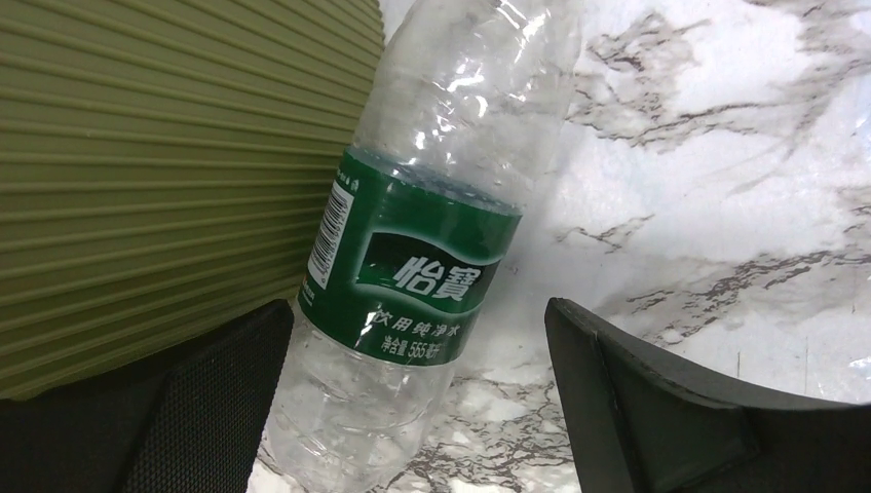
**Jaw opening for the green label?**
57 mm

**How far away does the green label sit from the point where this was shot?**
128 mm

